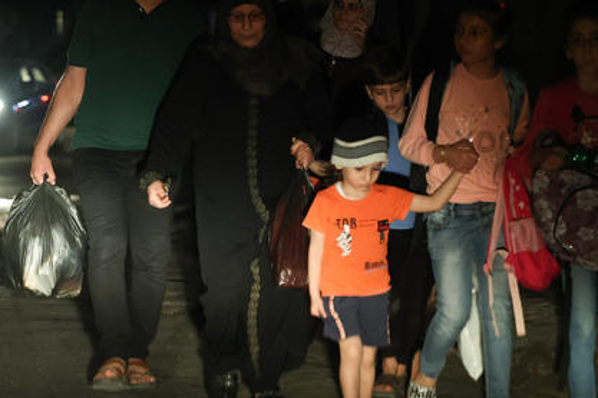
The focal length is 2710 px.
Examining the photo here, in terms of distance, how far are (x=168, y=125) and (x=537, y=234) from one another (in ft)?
6.64

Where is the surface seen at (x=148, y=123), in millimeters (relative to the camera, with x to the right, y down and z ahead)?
(-761, -381, 13704)

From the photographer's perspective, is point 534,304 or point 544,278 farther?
point 534,304

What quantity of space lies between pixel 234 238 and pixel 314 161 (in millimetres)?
647

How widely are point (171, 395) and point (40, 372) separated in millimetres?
1154

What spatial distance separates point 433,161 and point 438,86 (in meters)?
0.37

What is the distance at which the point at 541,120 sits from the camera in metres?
11.5

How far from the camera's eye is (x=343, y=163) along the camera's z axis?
1143cm

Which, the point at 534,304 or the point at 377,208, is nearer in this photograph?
the point at 377,208

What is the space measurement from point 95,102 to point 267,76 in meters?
1.28

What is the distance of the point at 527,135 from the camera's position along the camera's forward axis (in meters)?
11.6

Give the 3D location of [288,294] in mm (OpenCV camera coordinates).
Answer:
(-48, 459, 13046)

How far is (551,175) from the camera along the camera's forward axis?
11364 mm

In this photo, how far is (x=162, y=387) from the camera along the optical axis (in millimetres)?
13939

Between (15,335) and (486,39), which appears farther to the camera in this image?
(15,335)

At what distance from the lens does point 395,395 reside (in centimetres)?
1362

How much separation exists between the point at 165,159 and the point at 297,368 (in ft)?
7.83

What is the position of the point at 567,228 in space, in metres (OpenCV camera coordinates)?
(1.11, 0.12, 11.22)

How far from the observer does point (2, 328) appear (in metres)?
16.8

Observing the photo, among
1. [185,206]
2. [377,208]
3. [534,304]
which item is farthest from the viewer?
[185,206]

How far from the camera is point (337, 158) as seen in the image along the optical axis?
11.5 metres

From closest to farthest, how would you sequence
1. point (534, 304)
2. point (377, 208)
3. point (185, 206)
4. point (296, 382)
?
point (377, 208)
point (296, 382)
point (534, 304)
point (185, 206)

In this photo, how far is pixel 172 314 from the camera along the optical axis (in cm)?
1800
